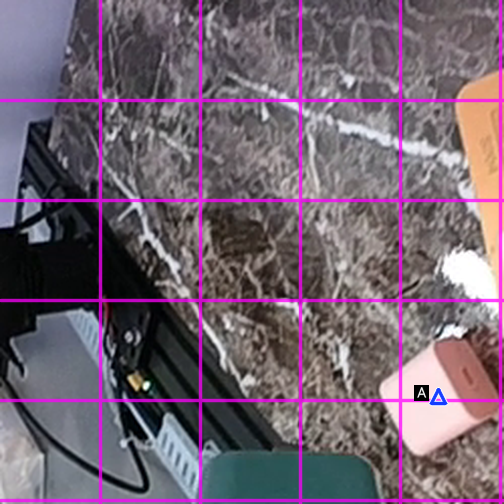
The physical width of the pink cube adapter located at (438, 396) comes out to 5.0 centimeters.
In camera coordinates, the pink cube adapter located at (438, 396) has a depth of 30.0 centimeters.
